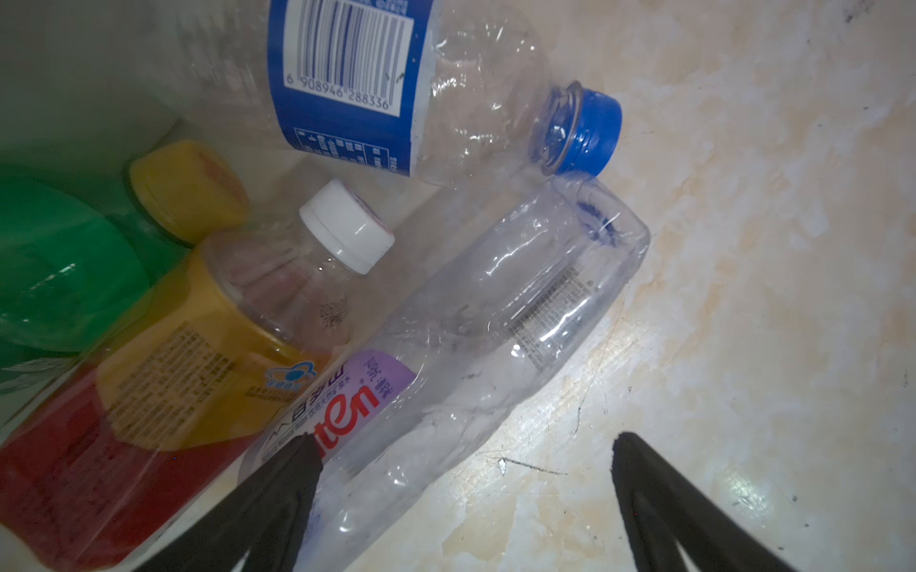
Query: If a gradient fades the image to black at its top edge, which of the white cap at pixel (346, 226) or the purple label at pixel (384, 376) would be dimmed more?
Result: The white cap.
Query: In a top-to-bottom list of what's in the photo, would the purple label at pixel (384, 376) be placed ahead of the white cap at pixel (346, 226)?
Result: No.
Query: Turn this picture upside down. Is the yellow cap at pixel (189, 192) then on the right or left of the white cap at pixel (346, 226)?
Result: Right.
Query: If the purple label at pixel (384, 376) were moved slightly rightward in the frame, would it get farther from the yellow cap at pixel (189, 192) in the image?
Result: Yes.
